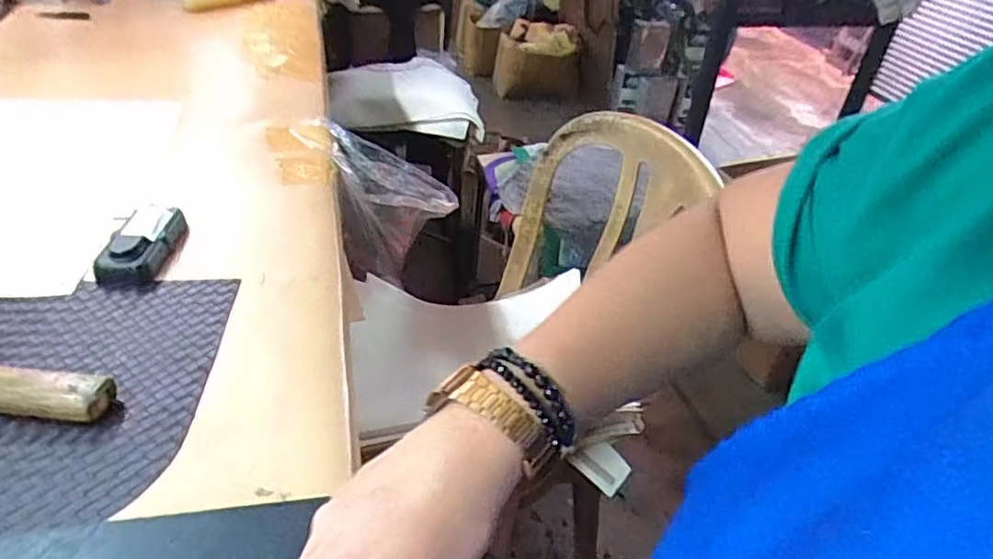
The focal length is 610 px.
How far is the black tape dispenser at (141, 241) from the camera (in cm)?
57.4
